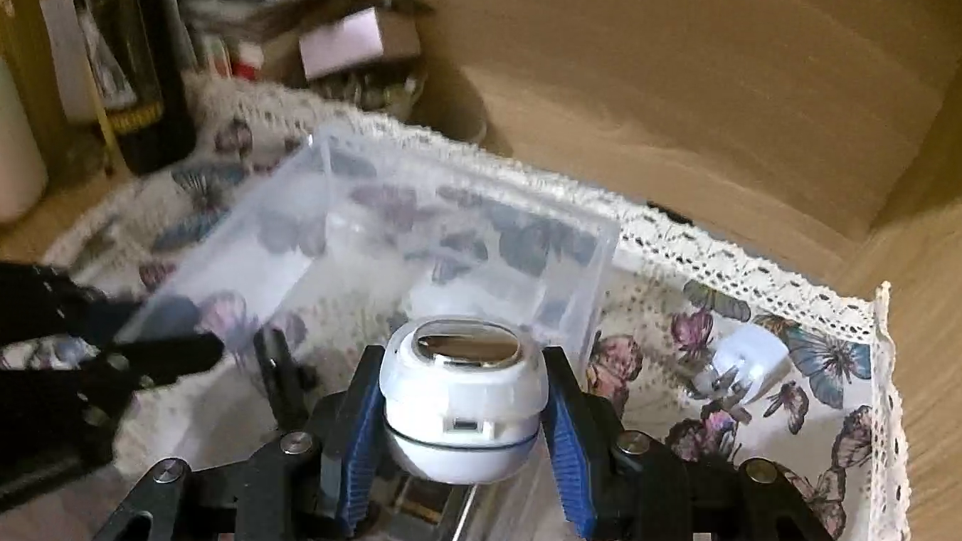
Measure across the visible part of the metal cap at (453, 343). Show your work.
Physical span ≈ 2.8 cm
Edge pixels: (413, 341), (521, 347)
Span in pixels = √((521 − 413)² + (347 − 341)²) = 108 px
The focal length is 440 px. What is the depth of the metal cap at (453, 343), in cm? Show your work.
Distance = focal length × physical span ÷ span in pixels = 440 × 2.8 ÷ 108 = 11.4 cm
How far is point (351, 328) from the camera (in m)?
0.23
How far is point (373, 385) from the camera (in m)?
0.10
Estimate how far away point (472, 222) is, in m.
0.28
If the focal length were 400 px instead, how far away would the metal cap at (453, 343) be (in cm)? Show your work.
Distance = focal length × physical span ÷ span in pixels = 400 × 2.8 ÷ 108 = 10.4 cm
